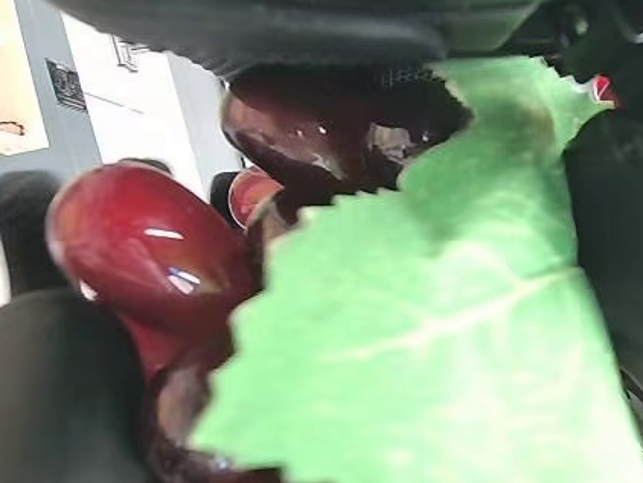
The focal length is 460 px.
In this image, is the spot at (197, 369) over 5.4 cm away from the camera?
Yes

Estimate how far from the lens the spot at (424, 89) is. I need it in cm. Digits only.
7

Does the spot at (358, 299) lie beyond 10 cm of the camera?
No

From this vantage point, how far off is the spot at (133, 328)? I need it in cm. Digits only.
8

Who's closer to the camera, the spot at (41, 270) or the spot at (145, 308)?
spot at (145, 308)

